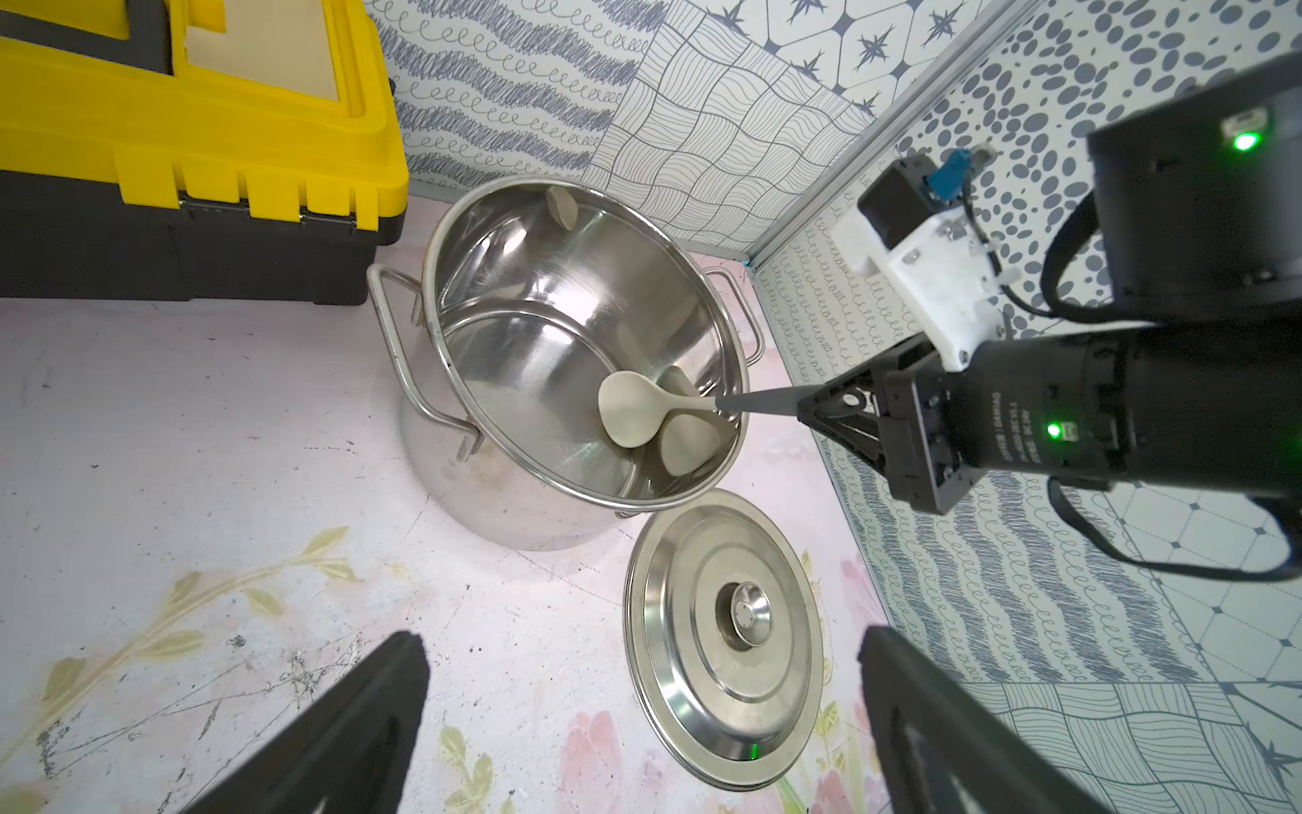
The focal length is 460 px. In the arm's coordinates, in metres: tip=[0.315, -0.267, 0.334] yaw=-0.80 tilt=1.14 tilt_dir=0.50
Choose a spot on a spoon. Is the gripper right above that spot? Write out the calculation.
Spoon: at (635, 402)
Where the gripper would land: (417, 707)
Offset right in the picture ≈ 0.148 m
Offset up in the picture ≈ 0.266 m
Picture right, in the arm's axes = (cos(yaw), sin(yaw)) = (cos(-0.80), sin(-0.80)) = (0.697, -0.717)
Picture up, in the arm's axes = (-sin(yaw), cos(yaw)) = (0.717, 0.697)
Move = offset right * picture right + offset up * picture up = 0.148 * (0.697, -0.717) + 0.266 * (0.717, 0.697) = (0.294, 0.079) m
New position = tip + move = (0.315, -0.267) + (0.294, 0.079) = (0.609, -0.188) m
Distance to move = sqrt(0.294^2 + 0.079^2) = 0.304 m
Lined up (within 0.02 m)? 0.304 >= 0.02, so no
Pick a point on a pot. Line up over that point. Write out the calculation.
Pot: at (563, 295)
Where the gripper would land: (417, 707)
Offset right in the picture ≈ 0.047 m
Offset up in the picture ≈ 0.351 m
Picture right, in the arm's axes = (cos(yaw), sin(yaw)) = (cos(-0.80), sin(-0.80)) = (0.697, -0.717)
Picture up, in the arm's axes = (-sin(yaw), cos(yaw)) = (0.717, 0.697)
Move = offset right * picture right + offset up * picture up = 0.047 * (0.697, -0.717) + 0.351 * (0.717, 0.697) = (0.284, 0.211) m
New position = tip + move = (0.315, -0.267) + (0.284, 0.211) = (0.599, -0.056) m
Distance to move = sqrt(0.284^2 + 0.211^2) = 0.354 m
Lined up to begin with (within 0.02 m)? 0.354 >= 0.02, so no
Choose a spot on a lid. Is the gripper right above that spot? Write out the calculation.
Lid: at (721, 617)
Where the gripper would land: (417, 707)
Offset right in the picture ≈ 0.268 m
Offset up in the picture ≈ 0.077 m
Picture right, in the arm's axes = (cos(yaw), sin(yaw)) = (cos(-0.80), sin(-0.80)) = (0.697, -0.717)
Picture up, in the arm's axes = (-sin(yaw), cos(yaw)) = (0.717, 0.697)
Move = offset right * picture right + offset up * picture up = 0.268 * (0.697, -0.717) + 0.077 * (0.717, 0.697) = (0.242, -0.138) m
New position = tip + move = (0.315, -0.267) + (0.242, -0.138) = (0.557, -0.405) m
Distance to move = sqrt(0.242^2 + (-0.138)^2) = 0.279 m
Lined up (within 0.02 m)? 0.279 >= 0.02, so no
